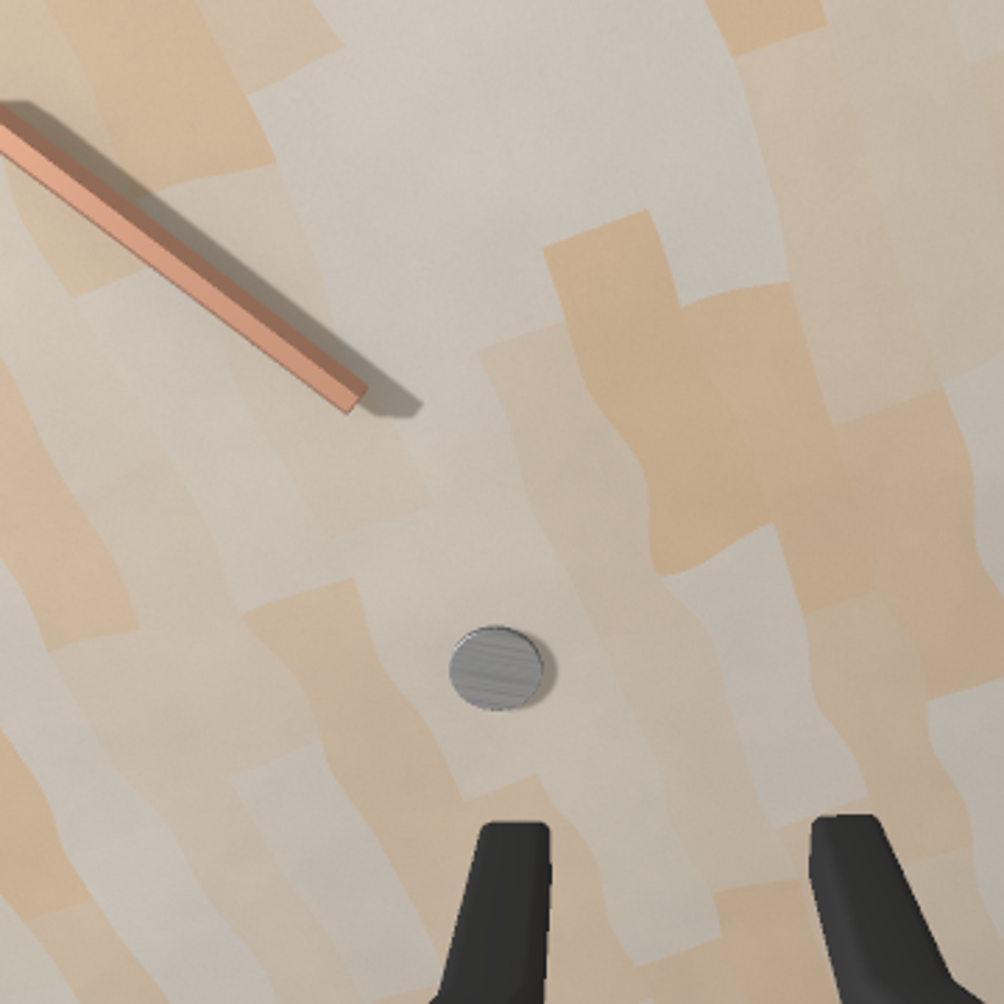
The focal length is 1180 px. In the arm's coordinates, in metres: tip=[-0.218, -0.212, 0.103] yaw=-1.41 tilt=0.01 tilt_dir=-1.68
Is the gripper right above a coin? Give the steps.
Coin: pixel (495, 667)
Where the gripper would land: (647, 557)
Gap right in the picture ≈ -0.033 m
Gap up in the picture ≈ -0.025 m
Picture right, in the arm's axes = (cos(yaw), sin(yaw)) = (cos(-1.41), sin(-1.41)) = (0.160, -0.987)
Picture up, in the arm's axes = (-sin(yaw), cos(yaw)) = (0.987, 0.160)
Move = gap right · picture right + gap up · picture up = -0.033 · (0.160, -0.987) + (-0.025) · (0.987, 0.160) = (-0.030, 0.029) m
Goal = tip + move = (-0.218, -0.212) + (-0.030, 0.029) = (-0.248, -0.183) m
Distance to move = √((-0.030)² + 0.029²) = 0.042 m
Lined up (within 0.02 m)? 0.042 ≥ 0.02, so no
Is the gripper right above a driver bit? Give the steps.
Driver bit: pixel (160, 252)
Where the gripper would land: (647, 557)
Gap right in the picture ≈ -0.090 m
Gap up in the picture ≈ 0.066 m
Picture right, in the arm's axes = (cos(yaw), sin(yaw)) = (cos(-1.41), sin(-1.41)) = (0.160, -0.987)
Picture up, in the arm's axes = (-sin(yaw), cos(yaw)) = (0.987, 0.160)
Move = gap right · picture right + gap up · picture up = -0.090 · (0.160, -0.987) + 0.066 · (0.987, 0.160) = (0.051, 0.099) m
Goal = tip + move = (-0.218, -0.212) + (0.051, 0.099) = (-0.167, -0.113) m
Distance to move = √(0.051² + 0.099²) = 0.111 m
Lined up (within 0.02 m)? 0.111 ≥ 0.02, so no
